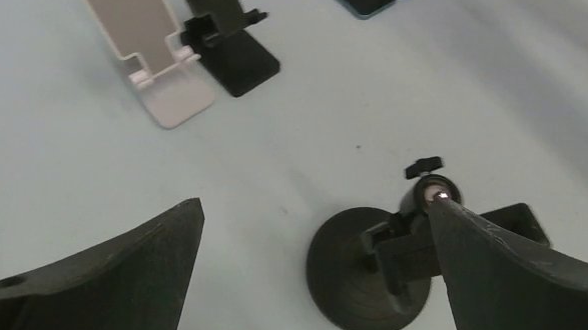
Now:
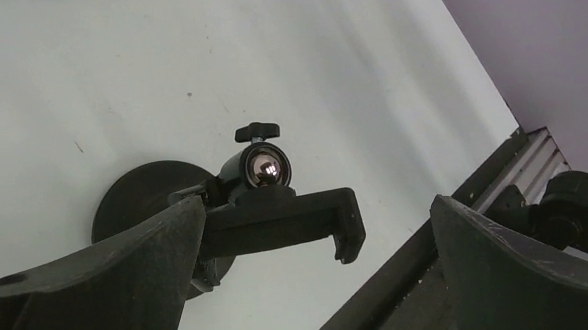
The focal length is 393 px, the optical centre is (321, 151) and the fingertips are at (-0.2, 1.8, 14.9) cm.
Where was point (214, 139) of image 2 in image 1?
[387, 181]
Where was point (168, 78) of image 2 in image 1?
[338, 137]
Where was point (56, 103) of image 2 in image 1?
[261, 178]
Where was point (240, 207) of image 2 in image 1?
[417, 234]
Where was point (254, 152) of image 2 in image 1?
[424, 185]
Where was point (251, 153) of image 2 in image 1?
[421, 186]
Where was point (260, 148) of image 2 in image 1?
[428, 180]
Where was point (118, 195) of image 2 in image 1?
[319, 244]
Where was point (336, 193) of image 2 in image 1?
[511, 210]
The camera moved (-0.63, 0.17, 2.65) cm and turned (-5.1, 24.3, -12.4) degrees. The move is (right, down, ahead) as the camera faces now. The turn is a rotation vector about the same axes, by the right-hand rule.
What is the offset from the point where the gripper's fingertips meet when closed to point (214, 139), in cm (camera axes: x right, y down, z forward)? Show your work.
Match in image 1: (387, 181)
Lens distortion: small
With the camera's turn undone = (387, 181) rotated by (5.1, -24.3, 12.4) degrees = (214, 141)
Shift in y = 141 - 139 = 2 px, too small to triangulate
Depth by eye ~ 36.3 cm
Right of the camera = (x - centre x) * depth / focal length = (214 - 321) * 36.3 / 393 = -9.9 cm
Down from the camera = (y - centre y) * depth / focal length = (139 - 151) * 36.3 / 393 = -1.1 cm
From the fingertips = (right, down, depth) - fingertips = (-9.9, -1.1, 36.3) - (-0.2, 1.8, 14.9) = (-9.7, -2.9, 21.4) cm
If I closed now, would that point be between the fingertips? no
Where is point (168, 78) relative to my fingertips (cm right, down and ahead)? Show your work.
Match in image 1: (338, 137)
Lens distortion: small
With the camera's turn undone = (338, 137) rotated by (5.1, -24.3, 12.4) degrees = (171, 84)
Shift in y = 84 - 78 = 6 px, too small to triangulate
Depth by eye ~ 35.9 cm
Right of the camera = (x - centre x) * depth / focal length = (168 - 321) * 35.9 / 393 = -14.0 cm
Down from the camera = (y - centre y) * depth / focal length = (78 - 151) * 35.9 / 393 = -6.7 cm
From the fingertips = (right, down, depth) - fingertips = (-14.0, -6.7, 35.9) - (-0.2, 1.8, 14.9) = (-13.8, -8.5, 21.0) cm
If I closed now, would that point be between the fingertips? no
